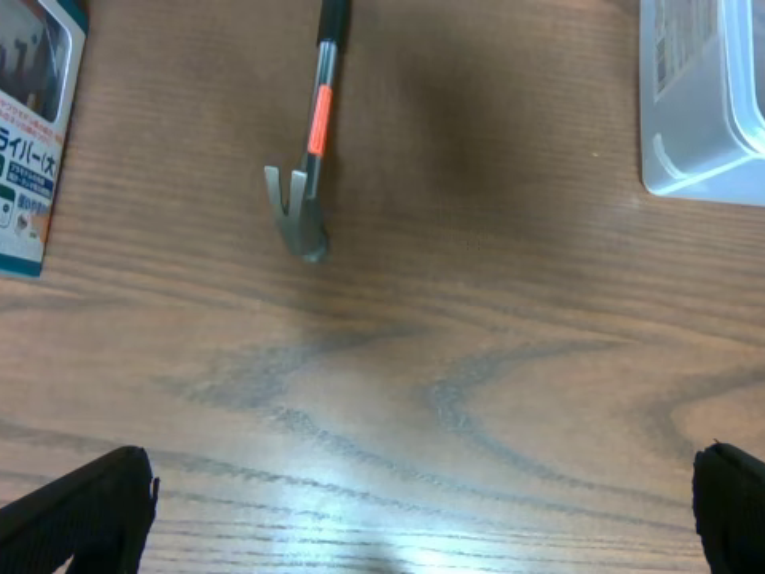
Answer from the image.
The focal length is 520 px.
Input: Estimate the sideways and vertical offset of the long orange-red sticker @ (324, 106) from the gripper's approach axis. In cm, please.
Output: 5.2 centimetres to the left, 4.3 centimetres up.
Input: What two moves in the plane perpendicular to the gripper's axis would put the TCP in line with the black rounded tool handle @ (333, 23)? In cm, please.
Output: 5.2 centimetres to the left, 7.8 centimetres up.
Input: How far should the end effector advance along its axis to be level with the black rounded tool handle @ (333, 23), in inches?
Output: 8.5 inches.
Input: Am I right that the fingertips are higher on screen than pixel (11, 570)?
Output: Yes.
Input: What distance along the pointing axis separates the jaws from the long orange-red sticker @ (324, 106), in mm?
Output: 180 millimetres.
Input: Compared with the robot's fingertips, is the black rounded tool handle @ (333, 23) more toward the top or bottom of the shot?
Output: Top.
